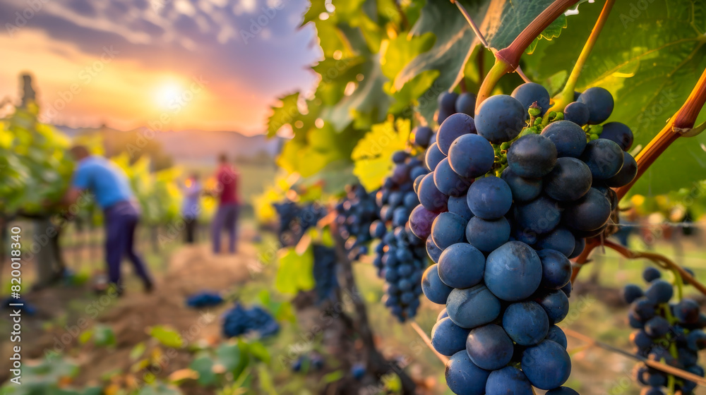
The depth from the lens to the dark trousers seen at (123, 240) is 464.8 centimetres.
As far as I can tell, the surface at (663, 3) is 96.5 centimetres from the camera.
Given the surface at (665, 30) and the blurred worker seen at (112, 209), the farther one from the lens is the blurred worker seen at (112, 209).
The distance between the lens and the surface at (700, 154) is 105.3 centimetres.
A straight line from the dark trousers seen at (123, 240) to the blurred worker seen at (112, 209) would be 36.5 centimetres long.
